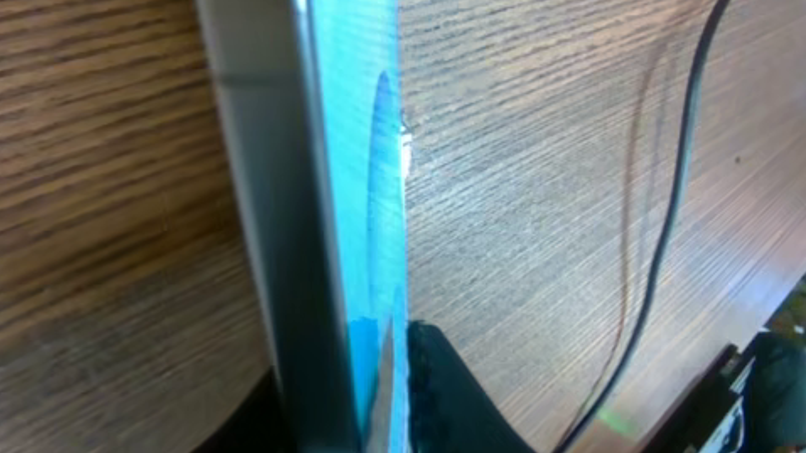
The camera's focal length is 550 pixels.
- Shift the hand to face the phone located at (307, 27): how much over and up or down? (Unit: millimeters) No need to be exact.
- Approximately 6 millimetres left and 60 millimetres up.
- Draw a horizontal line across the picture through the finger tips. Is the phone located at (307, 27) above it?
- Yes.
